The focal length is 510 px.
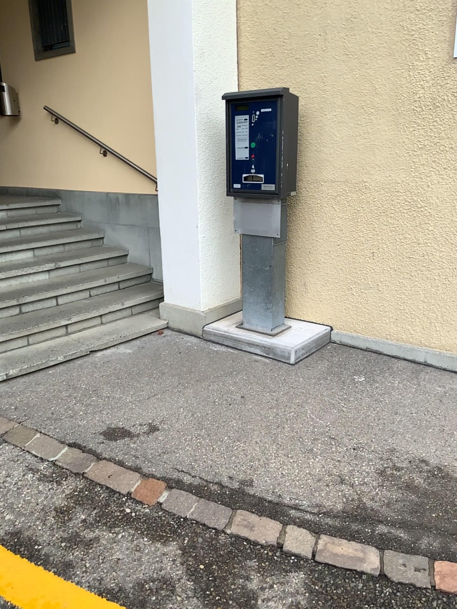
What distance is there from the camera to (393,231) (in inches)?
134

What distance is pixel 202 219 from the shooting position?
12.3 feet

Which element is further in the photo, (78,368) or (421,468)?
(78,368)

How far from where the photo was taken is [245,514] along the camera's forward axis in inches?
83.0

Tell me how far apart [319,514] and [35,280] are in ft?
9.94

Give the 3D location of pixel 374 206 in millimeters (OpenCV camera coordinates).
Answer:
(1000, -621, 3459)

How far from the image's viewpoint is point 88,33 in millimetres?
4621

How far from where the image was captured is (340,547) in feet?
6.34

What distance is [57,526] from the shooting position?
2.06m

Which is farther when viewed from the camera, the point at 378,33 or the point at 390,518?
the point at 378,33

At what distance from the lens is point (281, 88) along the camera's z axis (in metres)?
3.59

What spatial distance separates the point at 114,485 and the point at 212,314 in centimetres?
194

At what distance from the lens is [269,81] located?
3.71m

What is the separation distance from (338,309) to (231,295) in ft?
2.90

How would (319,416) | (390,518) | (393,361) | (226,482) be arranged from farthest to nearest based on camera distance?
(393,361) > (319,416) > (226,482) > (390,518)

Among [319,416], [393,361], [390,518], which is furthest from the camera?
[393,361]

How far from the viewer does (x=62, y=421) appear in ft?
9.10

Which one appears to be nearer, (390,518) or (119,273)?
(390,518)

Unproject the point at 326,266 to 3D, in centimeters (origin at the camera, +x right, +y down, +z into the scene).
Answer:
(74, -24, 381)

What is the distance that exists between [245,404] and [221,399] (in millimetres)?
150

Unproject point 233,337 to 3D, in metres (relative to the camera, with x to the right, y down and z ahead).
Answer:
(0.04, 0.30, 3.75)

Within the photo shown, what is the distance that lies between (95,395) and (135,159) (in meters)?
2.43

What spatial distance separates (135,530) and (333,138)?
276 cm
